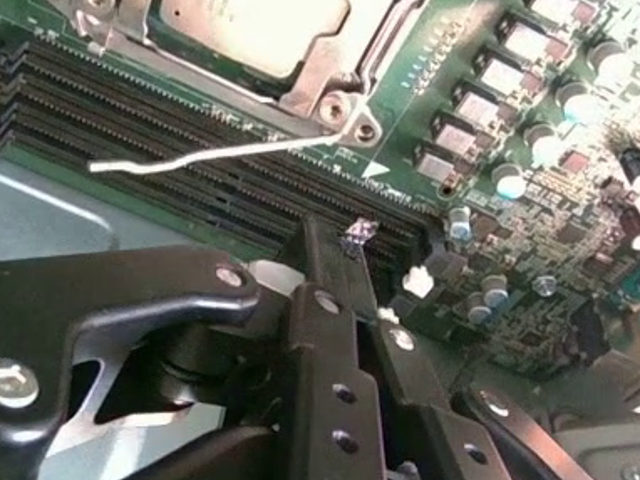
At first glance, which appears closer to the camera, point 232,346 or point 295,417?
point 295,417

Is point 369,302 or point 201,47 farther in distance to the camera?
point 201,47

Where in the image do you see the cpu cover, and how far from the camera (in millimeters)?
(384,5), 171 millimeters

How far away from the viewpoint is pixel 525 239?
8.67 inches

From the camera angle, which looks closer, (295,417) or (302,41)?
(295,417)

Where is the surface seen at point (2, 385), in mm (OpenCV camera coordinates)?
(-34, 16, 68)

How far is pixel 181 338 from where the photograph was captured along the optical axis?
10.4 cm

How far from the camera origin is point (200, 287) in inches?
4.11

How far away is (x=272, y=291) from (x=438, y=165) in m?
0.090

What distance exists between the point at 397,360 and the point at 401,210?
0.099 m

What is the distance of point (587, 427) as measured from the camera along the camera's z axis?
0.204 metres

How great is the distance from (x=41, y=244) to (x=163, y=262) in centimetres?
11.1

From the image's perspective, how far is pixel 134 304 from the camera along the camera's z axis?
0.303 ft

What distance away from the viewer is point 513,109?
0.630ft

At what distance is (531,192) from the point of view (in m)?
0.209

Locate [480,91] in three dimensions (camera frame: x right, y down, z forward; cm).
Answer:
(4.3, -3.9, 18.6)

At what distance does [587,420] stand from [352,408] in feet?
0.482

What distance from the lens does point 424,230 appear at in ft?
0.696

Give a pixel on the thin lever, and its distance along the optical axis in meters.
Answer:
(220, 155), 0.204 meters
